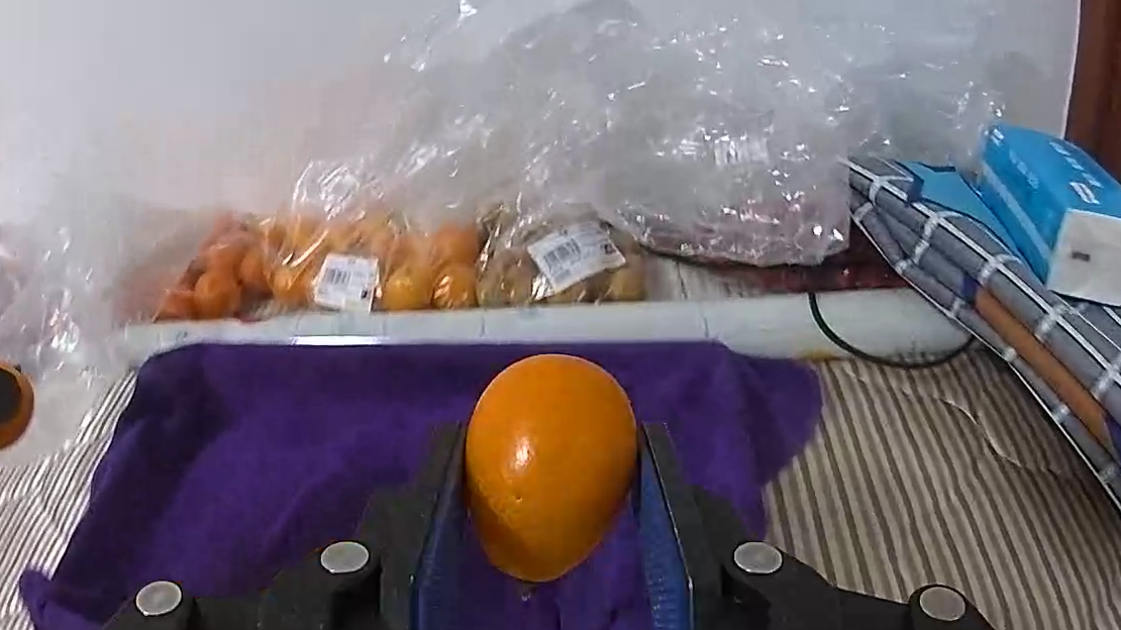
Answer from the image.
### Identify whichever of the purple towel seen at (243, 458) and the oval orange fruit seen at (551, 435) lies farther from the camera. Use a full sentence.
Between the purple towel seen at (243, 458) and the oval orange fruit seen at (551, 435), the object deeper in the scene is the purple towel.

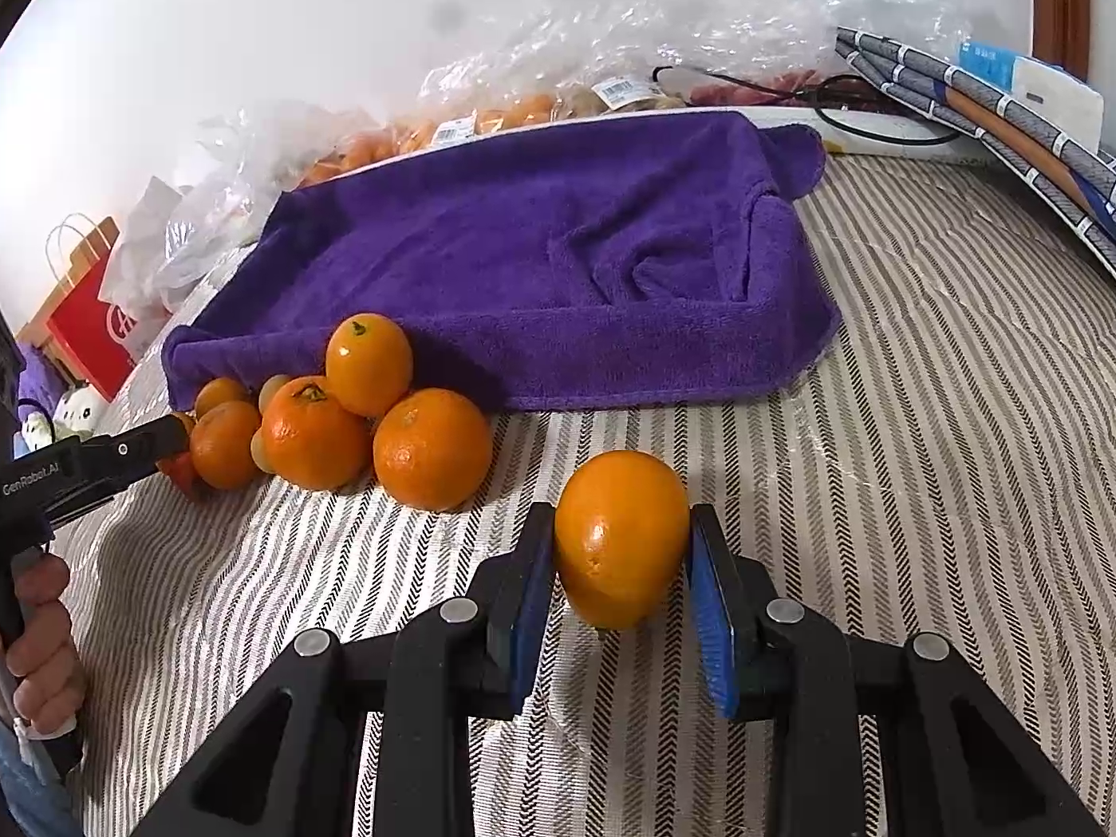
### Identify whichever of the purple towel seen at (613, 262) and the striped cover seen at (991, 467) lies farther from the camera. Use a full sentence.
Between the purple towel seen at (613, 262) and the striped cover seen at (991, 467), the object deeper in the scene is the purple towel.

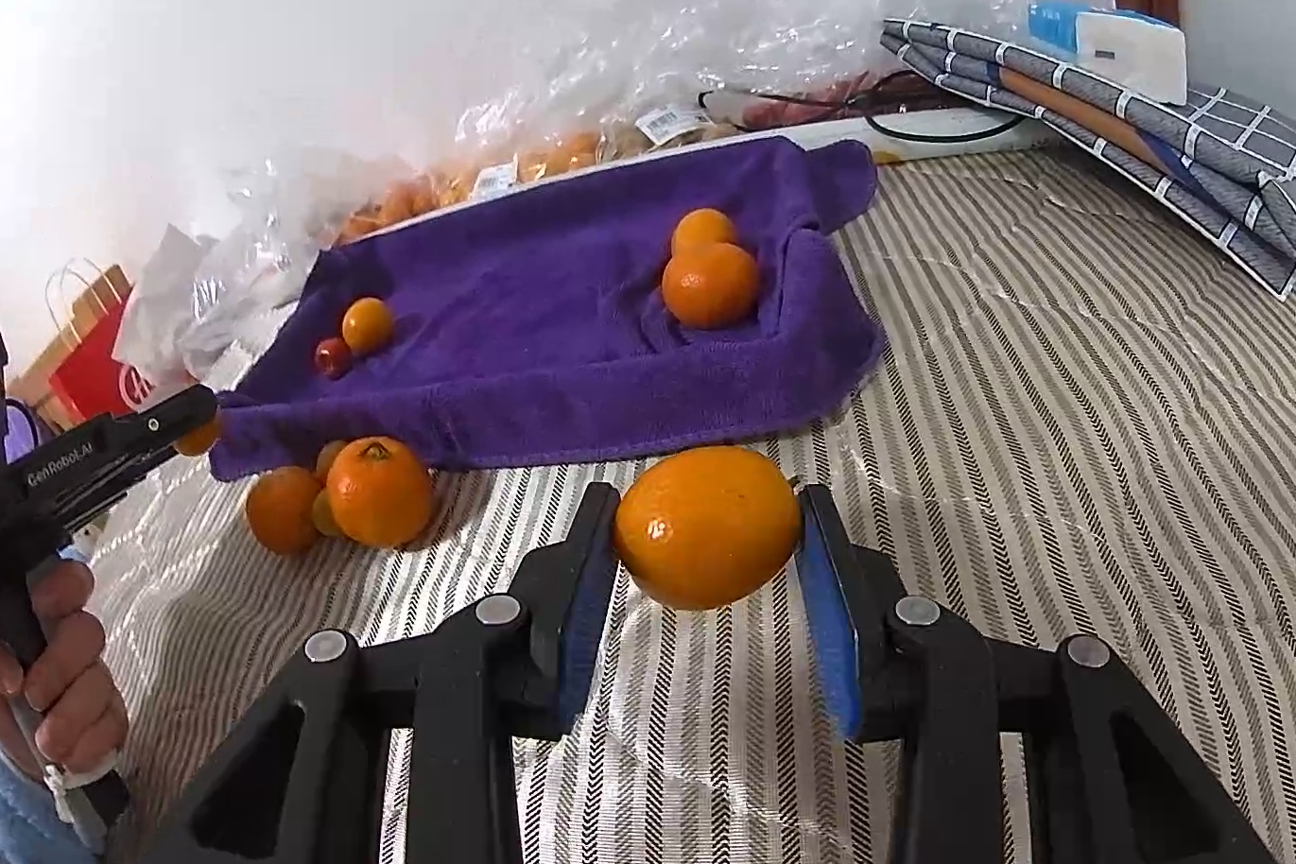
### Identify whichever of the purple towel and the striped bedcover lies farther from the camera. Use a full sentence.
Between the purple towel and the striped bedcover, the object deeper in the scene is the purple towel.

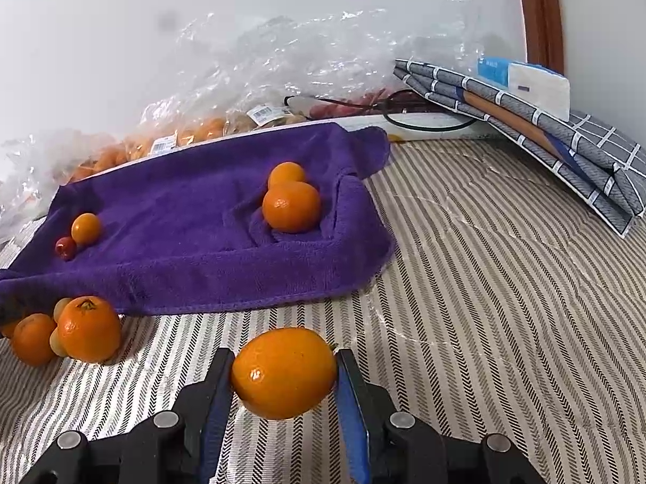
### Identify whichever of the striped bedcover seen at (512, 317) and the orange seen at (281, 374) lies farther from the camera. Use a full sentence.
Between the striped bedcover seen at (512, 317) and the orange seen at (281, 374), the object deeper in the scene is the striped bedcover.

